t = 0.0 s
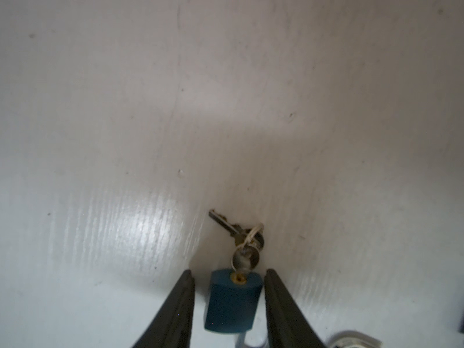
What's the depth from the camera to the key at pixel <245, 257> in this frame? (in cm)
~9.5 cm.

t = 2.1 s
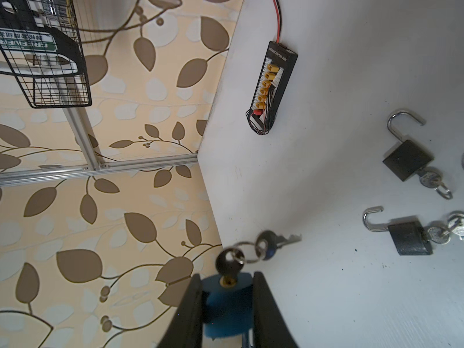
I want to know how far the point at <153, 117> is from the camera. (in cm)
~68.4 cm.

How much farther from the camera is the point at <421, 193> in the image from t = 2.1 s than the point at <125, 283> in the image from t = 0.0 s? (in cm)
10.9 cm.

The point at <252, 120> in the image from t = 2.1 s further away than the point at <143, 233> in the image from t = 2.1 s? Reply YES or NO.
NO.

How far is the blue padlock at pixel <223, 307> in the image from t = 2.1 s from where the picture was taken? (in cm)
~8.2 cm.

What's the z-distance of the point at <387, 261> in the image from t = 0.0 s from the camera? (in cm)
~10.1 cm.

